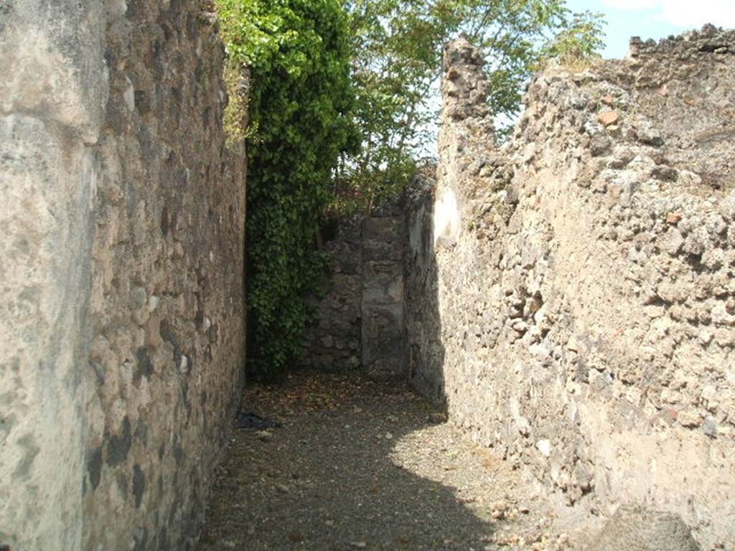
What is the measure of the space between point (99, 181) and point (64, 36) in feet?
1.39

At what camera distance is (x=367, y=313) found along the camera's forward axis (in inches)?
393

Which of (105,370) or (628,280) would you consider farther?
(628,280)

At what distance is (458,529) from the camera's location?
13.6ft

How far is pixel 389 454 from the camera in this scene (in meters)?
5.76

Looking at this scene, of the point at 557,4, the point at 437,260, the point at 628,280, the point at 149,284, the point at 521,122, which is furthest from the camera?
the point at 557,4

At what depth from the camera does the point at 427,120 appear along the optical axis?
13.0m

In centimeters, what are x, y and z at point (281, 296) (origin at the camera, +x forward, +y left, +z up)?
(855, 96, -24)

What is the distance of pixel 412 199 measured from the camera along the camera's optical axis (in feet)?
31.4

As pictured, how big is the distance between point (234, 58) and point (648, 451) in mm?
5396

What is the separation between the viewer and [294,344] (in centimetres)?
881

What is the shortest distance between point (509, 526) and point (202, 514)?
168 centimetres

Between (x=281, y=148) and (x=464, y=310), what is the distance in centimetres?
281

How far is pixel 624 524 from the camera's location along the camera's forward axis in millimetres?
3328

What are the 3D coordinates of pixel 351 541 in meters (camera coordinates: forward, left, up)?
(3.93, 0.08, -1.37)

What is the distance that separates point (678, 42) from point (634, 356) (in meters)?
5.55

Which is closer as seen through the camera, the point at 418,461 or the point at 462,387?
the point at 418,461

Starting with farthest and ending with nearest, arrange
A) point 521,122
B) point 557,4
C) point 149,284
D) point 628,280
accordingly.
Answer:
point 557,4
point 521,122
point 628,280
point 149,284

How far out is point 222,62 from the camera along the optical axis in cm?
527

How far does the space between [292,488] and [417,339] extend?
14.1ft

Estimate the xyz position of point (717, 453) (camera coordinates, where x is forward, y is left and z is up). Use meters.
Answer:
(3.01, -1.38, -0.70)

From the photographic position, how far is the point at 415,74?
13117 mm

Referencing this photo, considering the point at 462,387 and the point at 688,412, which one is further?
the point at 462,387
